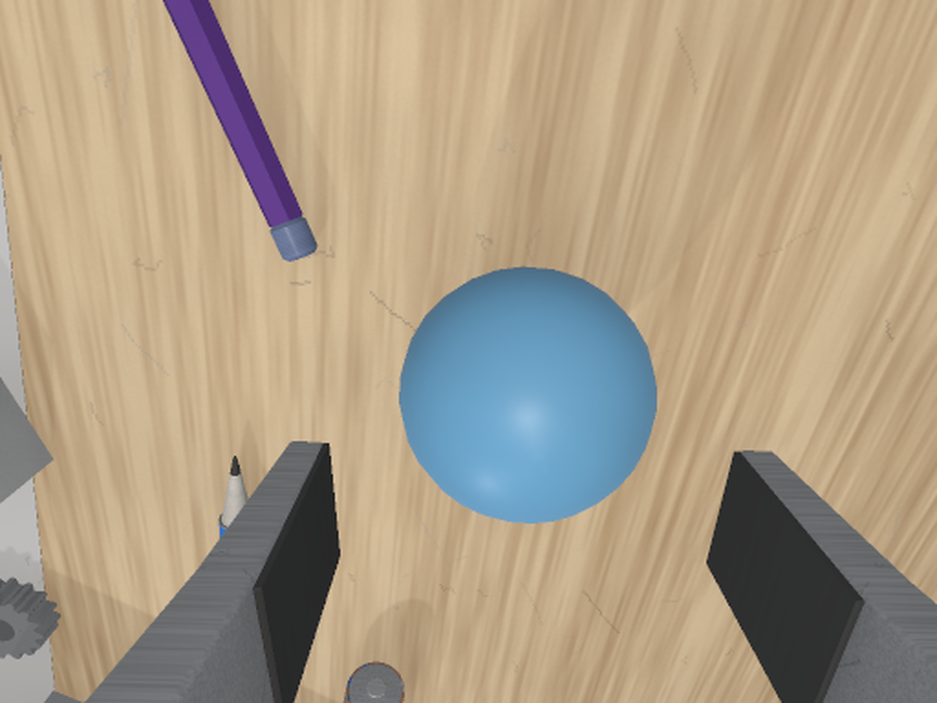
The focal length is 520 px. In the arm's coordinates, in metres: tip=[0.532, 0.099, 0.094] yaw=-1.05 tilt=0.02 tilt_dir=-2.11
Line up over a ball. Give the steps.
Ball: at (527, 394)
Spot straight below the gripper: (522, 474)
Offset right in the image ~ 0.001 m
Offset up in the image ~ 0.014 m
Image right, in the arm's axes = (cos(yaw), sin(yaw)) = (cos(-1.05), sin(-1.05)) = (0.498, -0.867)
Image up, in the arm's axes = (-sin(yaw), cos(yaw)) = (0.867, 0.498)
Move = offset right * image right + offset up * image up = 0.001 * (0.498, -0.867) + 0.014 * (0.867, 0.498) = (0.013, 0.006) m
New position = tip + move = (0.532, 0.099) + (0.013, 0.006) = (0.545, 0.105) m
Length of the move = sqrt(0.013**2 + 0.006**2) = 0.014 m
Lined up already (within 0.02 m)? 0.014 < 0.02, so yes
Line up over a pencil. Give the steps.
Pencil: at (242, 125)
Spot straight below the gripper: (522, 474)
Offset right in the image ~ -0.060 m
Offset up in the image ~ 0.056 m
Image right, in the arm's axes = (cos(yaw), sin(yaw)) = (cos(-1.05), sin(-1.05)) = (0.498, -0.867)
Image up, in the arm's axes = (-sin(yaw), cos(yaw)) = (0.867, 0.498)
Move = offset right * image right + offset up * image up = -0.060 * (0.498, -0.867) + 0.056 * (0.867, 0.498) = (0.019, 0.080) m
New position = tip + move = (0.532, 0.099) + (0.019, 0.080) = (0.551, 0.179) m
Length of the move = sqrt(0.019**2 + 0.080**2) = 0.082 m
Lined up already (within 0.02 m)? 0.082 >= 0.02, so no
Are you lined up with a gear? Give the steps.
Gear: at (24, 617)
Spot straight below the gripper: (522, 474)
Offset right in the image ~ -0.157 m
Offset up in the image ~ -0.097 m
Image right, in the arm's axes = (cos(yaw), sin(yaw)) = (cos(-1.05), sin(-1.05)) = (0.498, -0.867)
Image up, in the arm's axes = (-sin(yaw), cos(yaw)) = (0.867, 0.498)
Move = offset right * image right + offset up * image up = -0.157 * (0.498, -0.867) + (-0.097) * (0.867, 0.498) = (-0.162, 0.088) m
New position = tip + move = (0.532, 0.099) + (-0.162, 0.088) = (0.370, 0.187) m
Length of the move = sqrt((-0.162)**2 + 0.088**2) = 0.184 m
Lined up (within 0.02 m)? 0.184 >= 0.02, so no
